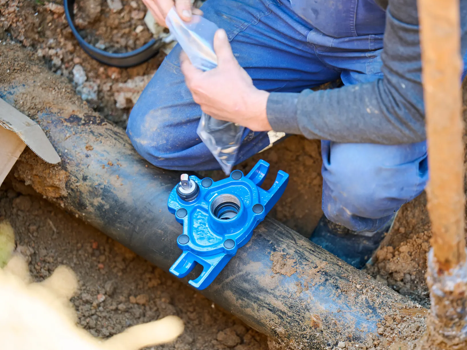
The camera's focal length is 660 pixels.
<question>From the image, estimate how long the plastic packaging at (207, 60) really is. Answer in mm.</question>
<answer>286 mm.</answer>
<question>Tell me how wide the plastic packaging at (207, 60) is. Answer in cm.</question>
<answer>8.1 cm.</answer>
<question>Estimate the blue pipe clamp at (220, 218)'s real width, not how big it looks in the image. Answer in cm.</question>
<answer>14.7 cm.</answer>
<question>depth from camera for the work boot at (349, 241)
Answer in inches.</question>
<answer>49.1 in.</answer>
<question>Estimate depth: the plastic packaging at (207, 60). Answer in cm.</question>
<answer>104.2 cm.</answer>
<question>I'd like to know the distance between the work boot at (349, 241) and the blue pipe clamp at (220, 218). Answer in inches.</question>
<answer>11.2 in.</answer>
